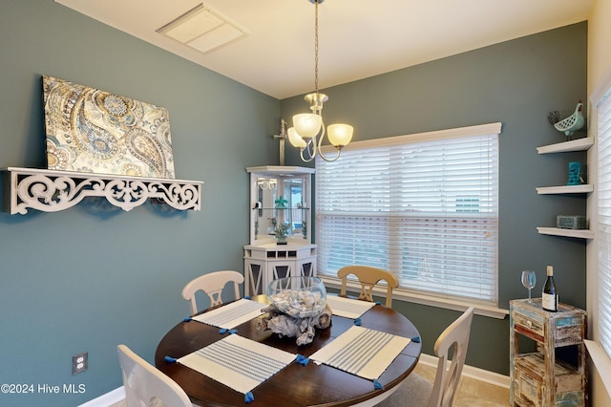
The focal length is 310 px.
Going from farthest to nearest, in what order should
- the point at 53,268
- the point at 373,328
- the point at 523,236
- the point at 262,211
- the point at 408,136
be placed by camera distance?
the point at 262,211, the point at 408,136, the point at 523,236, the point at 53,268, the point at 373,328

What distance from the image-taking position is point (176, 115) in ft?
8.75

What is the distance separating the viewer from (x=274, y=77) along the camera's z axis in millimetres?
3158

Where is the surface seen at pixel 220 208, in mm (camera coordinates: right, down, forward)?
(-837, 51, 3049)

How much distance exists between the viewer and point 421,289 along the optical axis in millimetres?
2836

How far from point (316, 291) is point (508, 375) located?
75.9 inches

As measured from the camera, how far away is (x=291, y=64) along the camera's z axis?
2.87 metres

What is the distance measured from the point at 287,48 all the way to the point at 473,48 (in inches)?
59.7

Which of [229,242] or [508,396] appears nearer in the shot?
[508,396]

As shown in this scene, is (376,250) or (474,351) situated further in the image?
(376,250)

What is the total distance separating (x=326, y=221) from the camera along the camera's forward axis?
136 inches

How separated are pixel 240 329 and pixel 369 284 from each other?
113cm

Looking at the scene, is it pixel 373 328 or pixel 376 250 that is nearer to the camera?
pixel 373 328

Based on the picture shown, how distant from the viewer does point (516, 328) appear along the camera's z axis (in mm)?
2135

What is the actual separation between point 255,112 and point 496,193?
8.14ft

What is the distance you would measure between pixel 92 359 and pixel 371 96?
125 inches

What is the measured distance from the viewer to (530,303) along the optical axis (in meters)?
2.13

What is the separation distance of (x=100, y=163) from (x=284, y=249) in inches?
68.5

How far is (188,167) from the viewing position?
9.03 feet

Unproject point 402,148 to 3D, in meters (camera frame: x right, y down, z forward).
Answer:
(0.91, -0.52, 2.93)

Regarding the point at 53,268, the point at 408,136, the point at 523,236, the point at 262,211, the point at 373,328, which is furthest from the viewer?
the point at 262,211

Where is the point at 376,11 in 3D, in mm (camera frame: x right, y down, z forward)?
(476, -1280, 2080)

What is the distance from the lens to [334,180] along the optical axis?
338 centimetres
